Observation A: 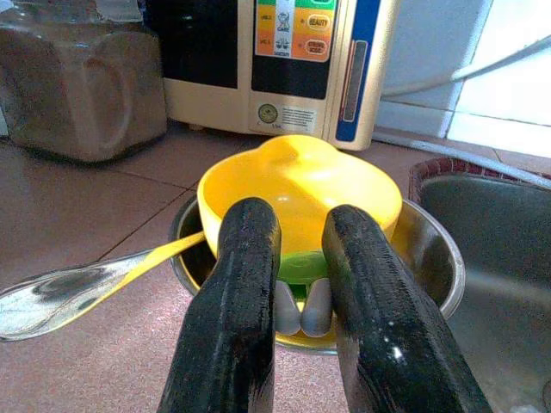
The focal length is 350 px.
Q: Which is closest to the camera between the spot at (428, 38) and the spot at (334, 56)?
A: The spot at (334, 56)
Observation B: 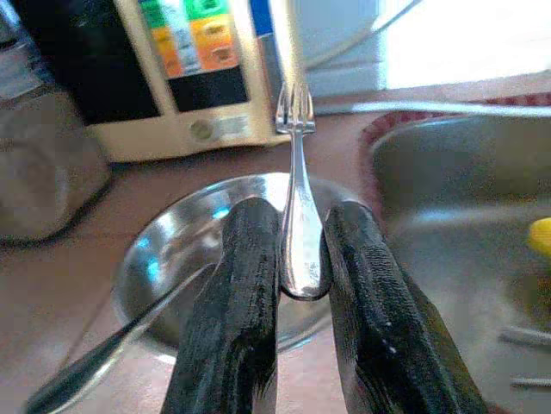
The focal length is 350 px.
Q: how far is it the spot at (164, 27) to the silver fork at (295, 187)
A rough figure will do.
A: 24 cm
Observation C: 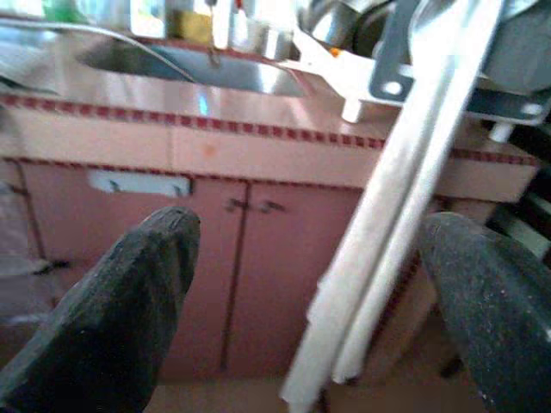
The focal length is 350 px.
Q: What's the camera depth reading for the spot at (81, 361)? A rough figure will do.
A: 5 cm
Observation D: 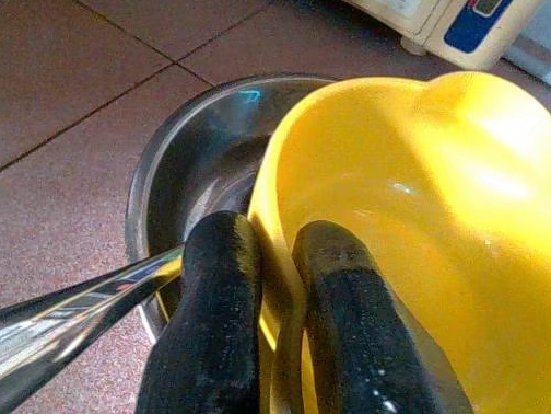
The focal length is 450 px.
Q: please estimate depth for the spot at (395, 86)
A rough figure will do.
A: 15 cm
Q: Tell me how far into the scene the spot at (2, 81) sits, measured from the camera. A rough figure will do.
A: 18 cm
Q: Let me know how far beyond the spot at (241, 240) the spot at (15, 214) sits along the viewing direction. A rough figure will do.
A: 6 cm
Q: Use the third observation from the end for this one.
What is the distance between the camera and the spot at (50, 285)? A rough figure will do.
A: 26 cm
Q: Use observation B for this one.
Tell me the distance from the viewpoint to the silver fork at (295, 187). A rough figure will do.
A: 11 cm
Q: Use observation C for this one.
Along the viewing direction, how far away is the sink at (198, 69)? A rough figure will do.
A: 85 cm
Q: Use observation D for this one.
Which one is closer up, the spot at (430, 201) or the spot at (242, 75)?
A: The spot at (430, 201)
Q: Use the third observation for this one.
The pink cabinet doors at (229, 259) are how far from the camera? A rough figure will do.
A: 64 cm
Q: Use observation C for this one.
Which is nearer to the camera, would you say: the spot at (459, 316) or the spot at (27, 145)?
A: The spot at (459, 316)
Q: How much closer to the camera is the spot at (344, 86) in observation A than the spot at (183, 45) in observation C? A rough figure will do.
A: 53 cm
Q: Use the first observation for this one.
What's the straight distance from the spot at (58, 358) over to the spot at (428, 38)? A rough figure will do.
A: 46 cm
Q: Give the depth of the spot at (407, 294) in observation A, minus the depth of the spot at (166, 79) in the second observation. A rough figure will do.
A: -24 cm
